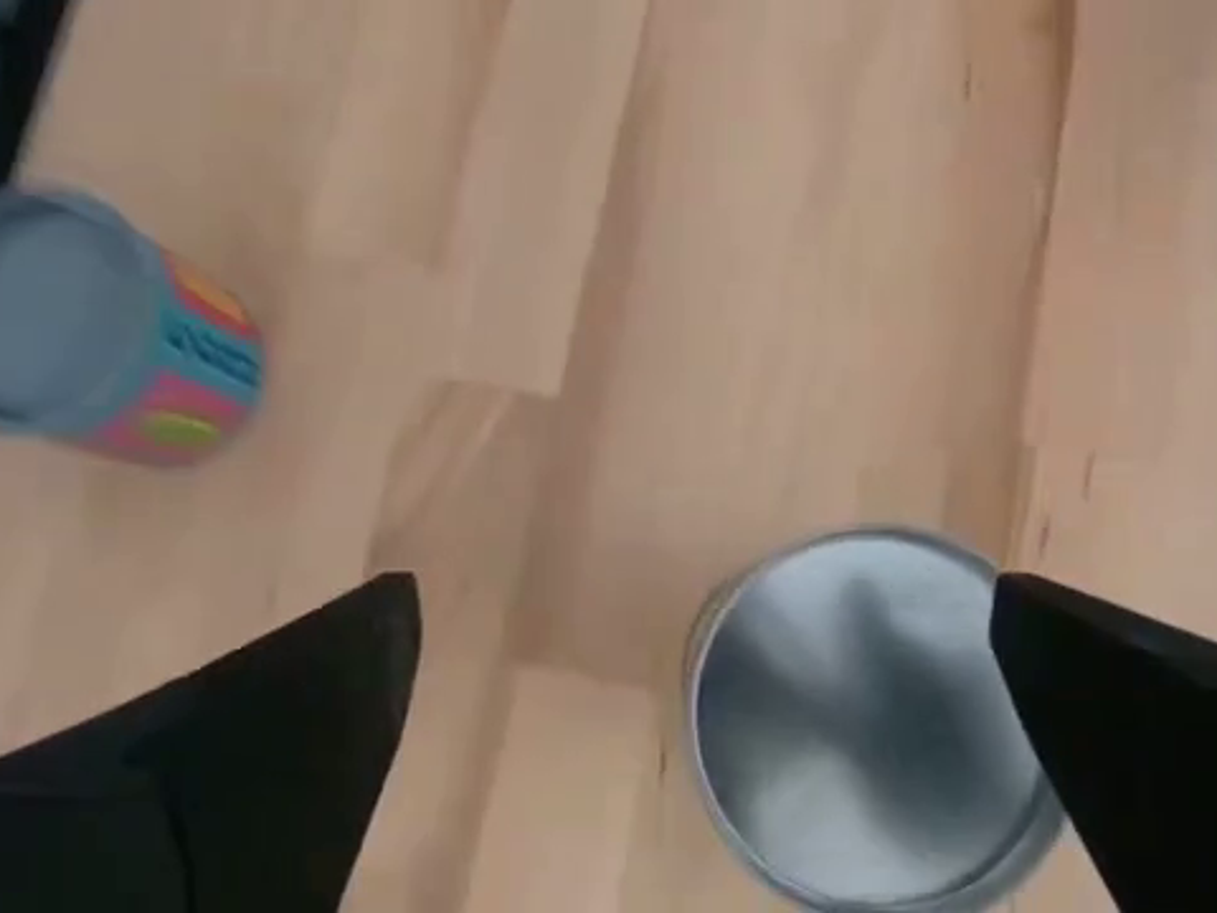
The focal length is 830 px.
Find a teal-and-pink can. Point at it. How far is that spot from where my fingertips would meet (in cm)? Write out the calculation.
Where the fingertips would meet: at (722, 606), depth ≈ 10.9 cm
Teal-and-pink can: at (77, 330), depth ≈ 20.7 cm
Forward = object depth - fingertip depth = 20.7 - 10.9 = 9.8 cm
Right of the fingertips ≈ -15.3 cm
Down from the fingertips ≈ -5.2 cm
Straight-line distance = √(forward² + right² + down²) = √(9.8² + (-15.3)² + (-5.2)²) = 18.9 cm
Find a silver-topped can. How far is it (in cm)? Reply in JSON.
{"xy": [865, 731], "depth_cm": 14.4}
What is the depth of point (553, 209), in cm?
26.1
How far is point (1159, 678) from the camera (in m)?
0.078
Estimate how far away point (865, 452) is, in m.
0.246
